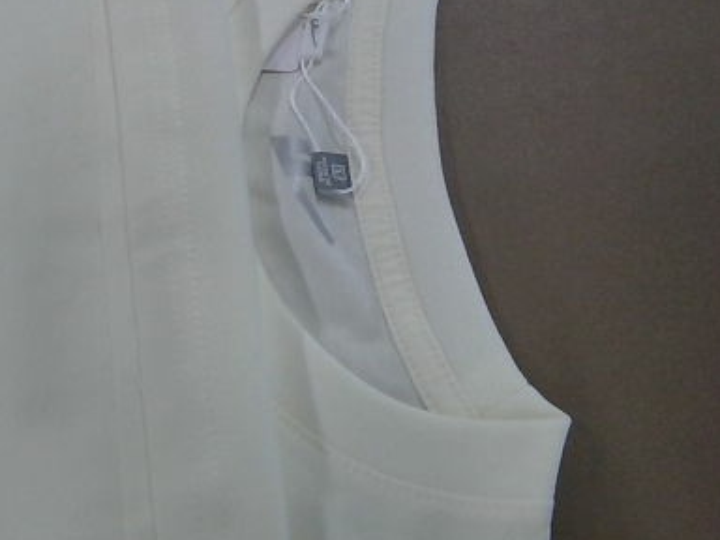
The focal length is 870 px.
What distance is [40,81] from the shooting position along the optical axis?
278 millimetres

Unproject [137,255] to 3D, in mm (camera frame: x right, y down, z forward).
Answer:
(-67, -4, 259)

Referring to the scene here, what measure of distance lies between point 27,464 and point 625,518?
16.4cm

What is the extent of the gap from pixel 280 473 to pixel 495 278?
8.3cm

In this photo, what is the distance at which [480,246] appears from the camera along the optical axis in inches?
10.26

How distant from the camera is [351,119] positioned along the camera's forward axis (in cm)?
27.0

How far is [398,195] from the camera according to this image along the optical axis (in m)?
0.262

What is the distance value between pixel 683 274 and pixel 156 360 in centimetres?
15.3

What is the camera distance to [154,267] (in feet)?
0.846

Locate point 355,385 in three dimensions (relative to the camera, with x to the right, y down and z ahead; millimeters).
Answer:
(-1, 32, 247)

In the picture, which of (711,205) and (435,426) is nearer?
(435,426)

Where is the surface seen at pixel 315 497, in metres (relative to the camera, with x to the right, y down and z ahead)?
(-0.012, 0.061, 0.238)

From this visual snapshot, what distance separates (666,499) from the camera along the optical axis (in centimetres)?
23.8

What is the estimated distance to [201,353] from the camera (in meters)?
0.250

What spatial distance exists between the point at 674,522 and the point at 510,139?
0.381ft

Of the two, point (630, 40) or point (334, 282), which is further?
point (630, 40)

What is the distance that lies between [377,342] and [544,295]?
0.050m

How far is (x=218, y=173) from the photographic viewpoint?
0.872 ft

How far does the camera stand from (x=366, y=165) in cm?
26.5

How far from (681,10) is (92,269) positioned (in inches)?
7.99
